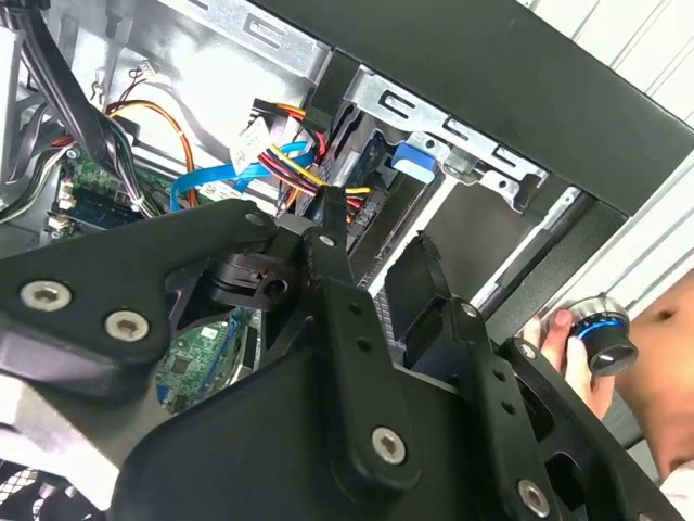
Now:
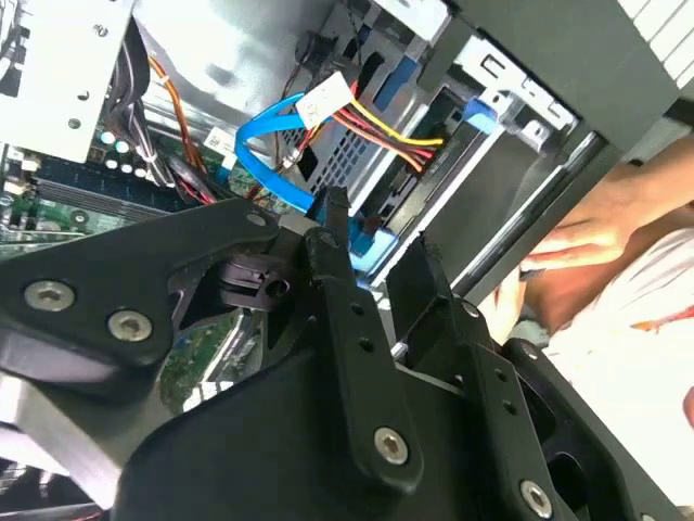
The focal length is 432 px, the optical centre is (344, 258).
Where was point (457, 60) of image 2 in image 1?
[349, 97]
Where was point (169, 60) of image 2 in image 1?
[194, 118]
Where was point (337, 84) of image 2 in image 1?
[260, 129]
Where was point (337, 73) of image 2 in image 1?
[260, 119]
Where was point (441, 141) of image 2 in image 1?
[368, 190]
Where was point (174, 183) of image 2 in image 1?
hidden
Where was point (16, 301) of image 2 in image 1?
on the gripper
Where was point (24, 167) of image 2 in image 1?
[61, 206]
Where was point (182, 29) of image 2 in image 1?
[203, 91]
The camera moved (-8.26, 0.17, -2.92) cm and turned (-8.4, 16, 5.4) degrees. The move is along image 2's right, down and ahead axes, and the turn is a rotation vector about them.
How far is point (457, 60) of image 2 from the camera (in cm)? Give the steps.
Match in image 1: (349, 97)
Lens distortion: small
Without the rotation = (349, 97) rotated by (8.4, -16, -5.4) degrees = (201, 17)
Shift in x = 201 - 457 = -256 px
Pixels from centre = 201 - 344 = -143 px
Depth = (focal length * move right - pixels from centre * move ahead) / shift = (432 * (-8.26) - (-143) * (-2.92)) / (-256) = (-3568.32 - 417.56) / (-256) = -3985.88 / (-256) = 15.6 cm
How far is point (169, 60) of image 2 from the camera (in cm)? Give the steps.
Match in image 1: (194, 118)
Lens distortion: small
Without the rotation = (194, 118) rotated by (8.4, -16, -5.4) degrees = (3, 38)
Shift in x = 3 - 169 = -166 px
Pixels from centre = 3 - 344 = -341 px
Depth = (focal length * move right - pixels from centre * move ahead) / shift = (432 * (-8.26) - (-341) * (-2.92)) / (-166) = (-3568.32 - 995.72) / (-166) = -4564.04 / (-166) = 27.5 cm
